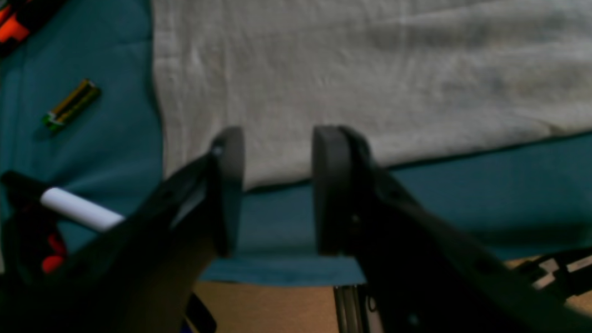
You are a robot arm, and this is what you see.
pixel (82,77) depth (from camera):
0.250 metres
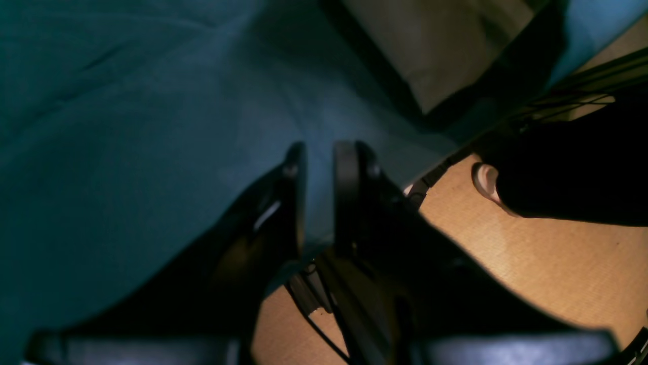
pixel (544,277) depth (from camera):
1.071 metres
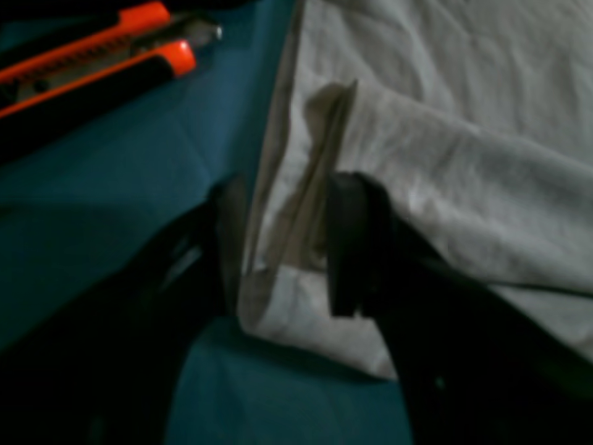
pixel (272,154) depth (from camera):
0.156 metres
